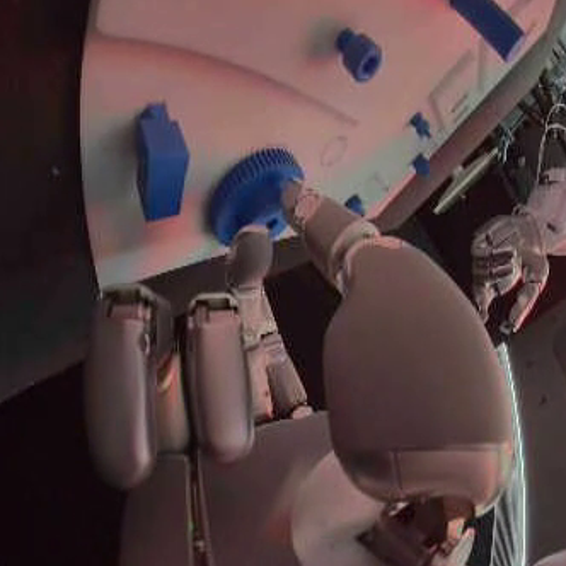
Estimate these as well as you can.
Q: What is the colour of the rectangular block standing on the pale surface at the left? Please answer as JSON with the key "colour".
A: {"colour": "blue"}
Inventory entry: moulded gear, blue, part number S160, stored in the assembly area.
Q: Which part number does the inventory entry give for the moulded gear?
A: Part number S160
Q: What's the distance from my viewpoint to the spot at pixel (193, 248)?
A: 14.1 cm
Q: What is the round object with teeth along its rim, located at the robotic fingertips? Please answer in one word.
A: Gear
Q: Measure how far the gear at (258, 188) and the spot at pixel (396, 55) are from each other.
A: 9.7 cm
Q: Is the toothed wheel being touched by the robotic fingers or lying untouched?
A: The toothed wheel is being touched by the robotic fingers.
